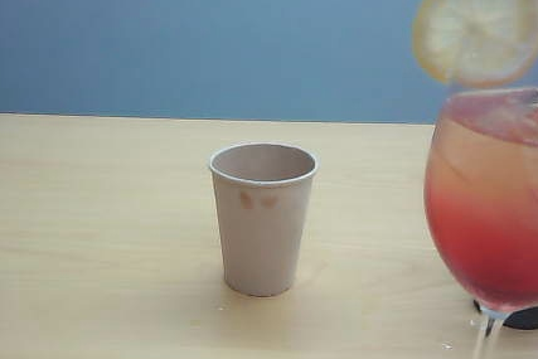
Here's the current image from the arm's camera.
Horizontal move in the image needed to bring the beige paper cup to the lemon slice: right.
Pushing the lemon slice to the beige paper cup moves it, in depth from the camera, farther
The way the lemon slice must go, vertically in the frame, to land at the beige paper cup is down.
